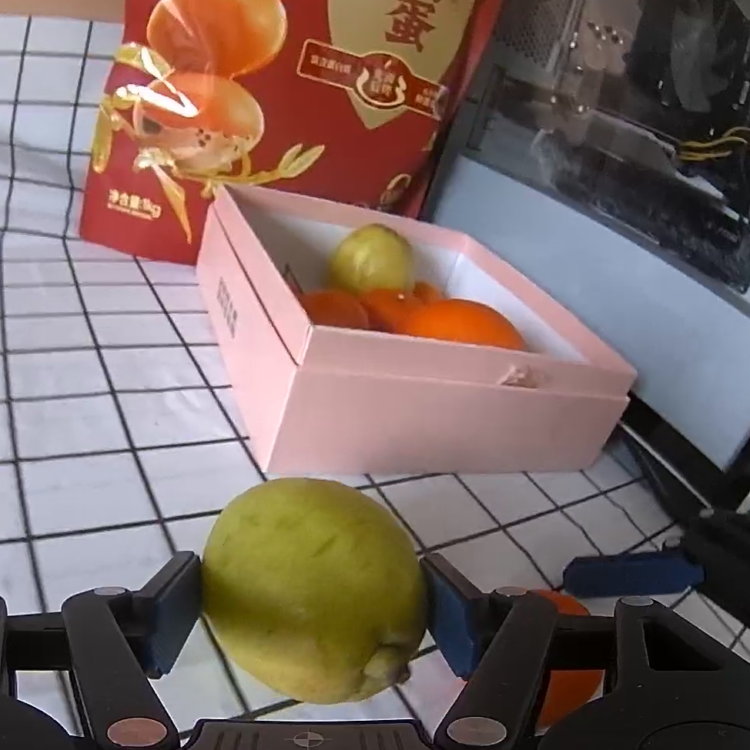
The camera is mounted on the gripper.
### How far are the pear at [314, 599] and the pink box at [427, 411] from each other?
A. 13.7 centimeters B. 28.5 centimeters
A

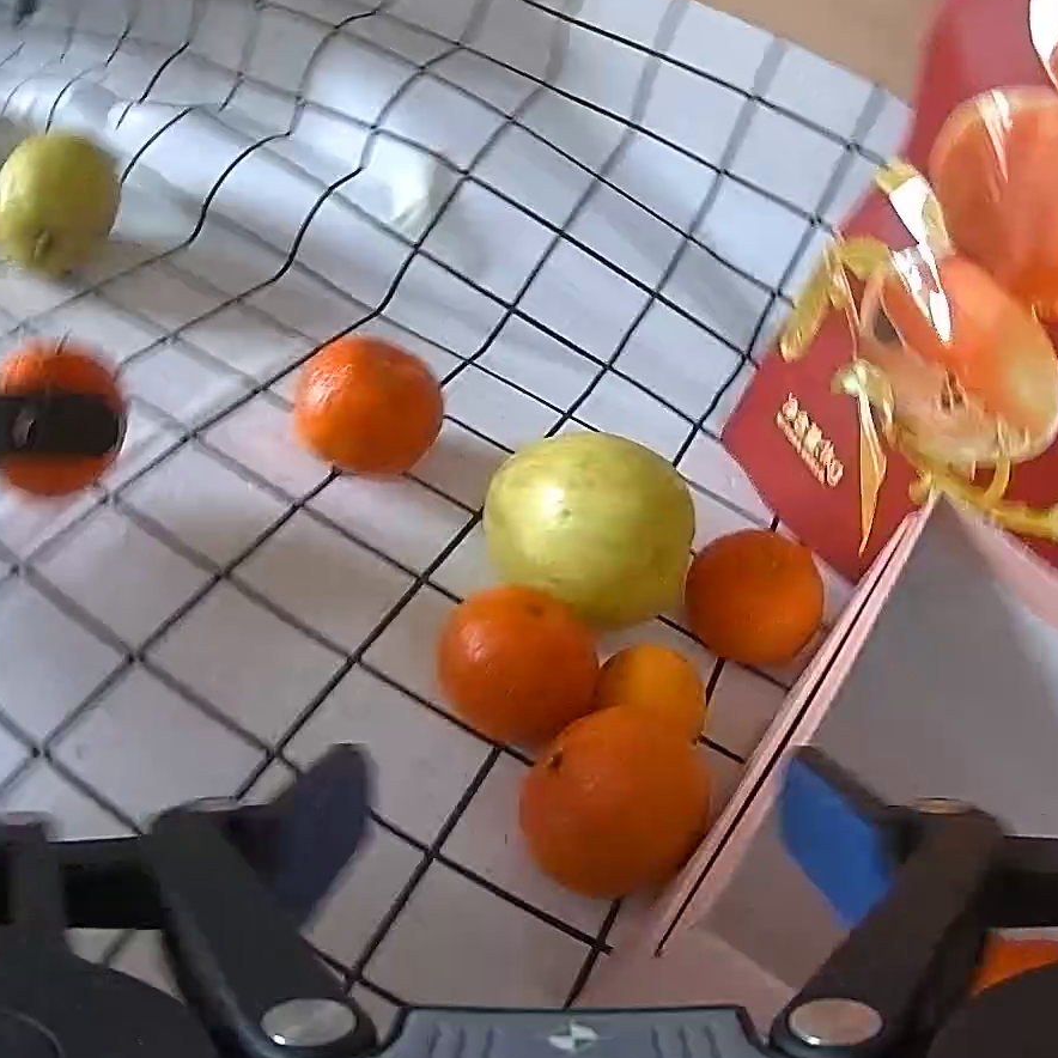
### How far are the green-yellow guava at [590, 526] and the pink box at [1015, 703] from each other?
A. 38.2 centimeters B. 17.5 centimeters
B

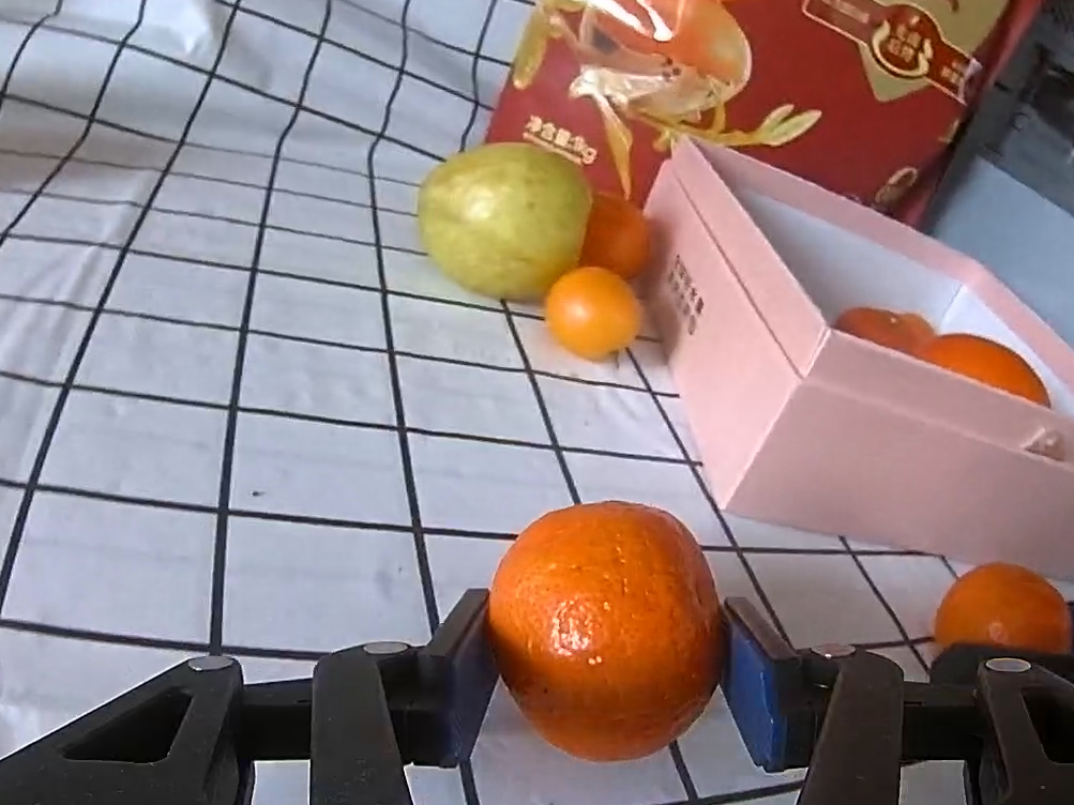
### How far are the green pear at [500, 214] and the box at [909, 452] from each other?
A. 15.8 centimeters B. 6.1 centimeters C. 9.8 centimeters
A

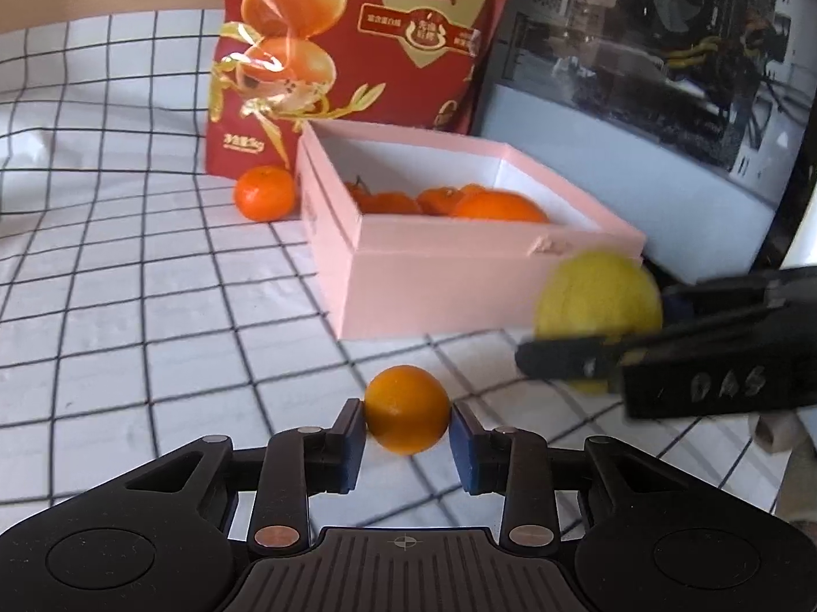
### How far are the pink box at [459, 284] and the red fruit bag at [344, 42] from each other?
A. 8.0 centimeters B. 40.5 centimeters C. 23.5 centimeters D. 13.7 centimeters
C

